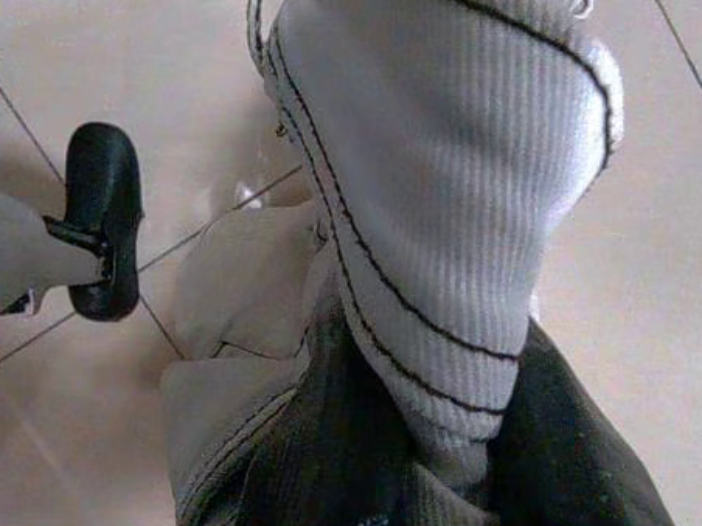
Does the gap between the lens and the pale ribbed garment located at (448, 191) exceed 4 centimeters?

Yes.

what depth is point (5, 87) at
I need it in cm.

61.8 centimeters.

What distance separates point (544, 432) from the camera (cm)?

6.0 centimeters.

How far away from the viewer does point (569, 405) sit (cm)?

6.3 centimeters.

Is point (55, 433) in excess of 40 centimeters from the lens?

Yes.

